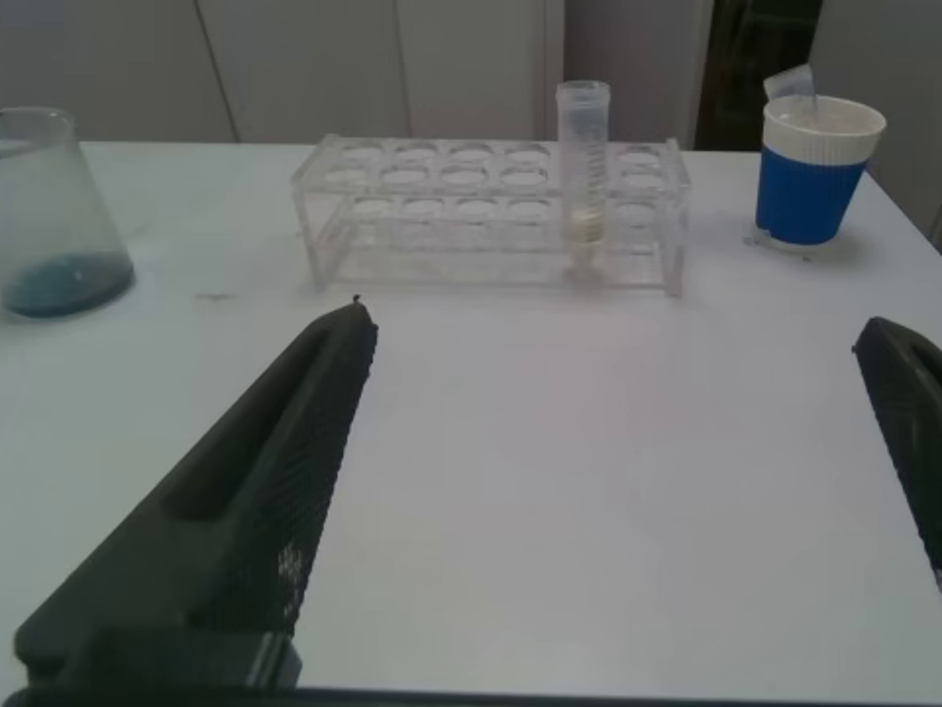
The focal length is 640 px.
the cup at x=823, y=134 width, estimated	6.2 cm
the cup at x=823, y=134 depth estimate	39.5 cm
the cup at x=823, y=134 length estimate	10.4 cm
